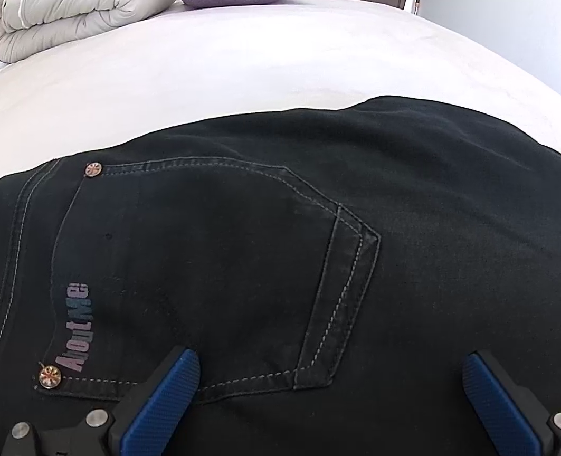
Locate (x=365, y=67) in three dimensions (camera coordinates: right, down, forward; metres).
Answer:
(0.103, -0.213, 0.376)

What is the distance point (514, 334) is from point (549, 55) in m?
1.993

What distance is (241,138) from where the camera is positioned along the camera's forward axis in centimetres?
18.8

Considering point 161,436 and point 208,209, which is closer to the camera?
point 161,436

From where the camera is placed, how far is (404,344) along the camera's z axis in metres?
0.106

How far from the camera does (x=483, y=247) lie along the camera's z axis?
0.131 m

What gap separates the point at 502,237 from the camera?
135mm

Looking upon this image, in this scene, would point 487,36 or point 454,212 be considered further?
point 487,36

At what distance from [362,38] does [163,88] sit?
380mm

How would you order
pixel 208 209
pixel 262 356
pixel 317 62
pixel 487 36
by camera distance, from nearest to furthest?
pixel 262 356
pixel 208 209
pixel 317 62
pixel 487 36

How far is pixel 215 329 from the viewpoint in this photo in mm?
114

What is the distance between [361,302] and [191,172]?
0.101 metres

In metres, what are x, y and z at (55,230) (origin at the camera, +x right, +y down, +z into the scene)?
(-0.115, -0.002, 0.135)

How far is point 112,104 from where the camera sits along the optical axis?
0.305 metres

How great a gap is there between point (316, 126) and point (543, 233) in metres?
0.152

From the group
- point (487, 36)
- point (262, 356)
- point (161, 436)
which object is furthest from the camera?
point (487, 36)

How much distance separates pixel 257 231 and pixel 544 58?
2.048m

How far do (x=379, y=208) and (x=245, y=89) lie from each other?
8.98 inches

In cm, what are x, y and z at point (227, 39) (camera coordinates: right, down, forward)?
(-10.0, -31.8, 47.7)

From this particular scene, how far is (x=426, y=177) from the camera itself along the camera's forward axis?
0.165 metres

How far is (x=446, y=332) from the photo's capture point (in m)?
0.107

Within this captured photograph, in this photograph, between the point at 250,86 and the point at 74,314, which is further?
the point at 250,86

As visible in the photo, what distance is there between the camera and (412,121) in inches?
7.78
